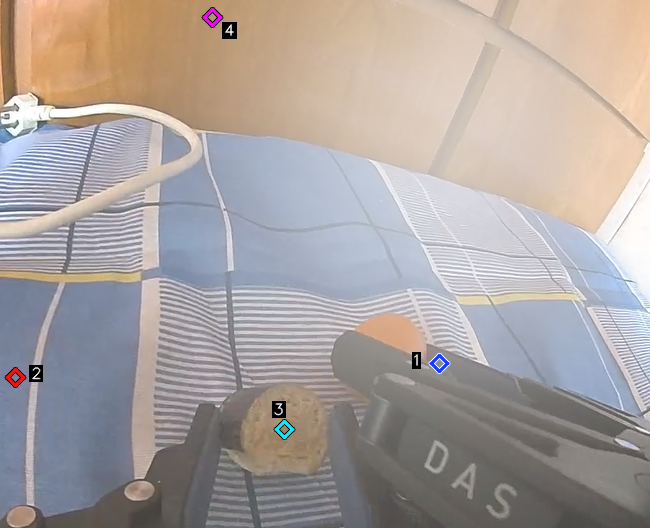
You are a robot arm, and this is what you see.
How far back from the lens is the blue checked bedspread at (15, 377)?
Its depth is about 10.6 cm.

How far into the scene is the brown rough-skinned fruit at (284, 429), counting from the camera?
Roughly 10.6 cm.

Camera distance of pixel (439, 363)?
15.8 cm, roughly.

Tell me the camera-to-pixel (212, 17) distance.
23.9 cm.

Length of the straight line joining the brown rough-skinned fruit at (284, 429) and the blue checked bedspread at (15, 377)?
Just about 9.8 cm.

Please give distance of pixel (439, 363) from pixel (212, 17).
About 26.4 cm apart.

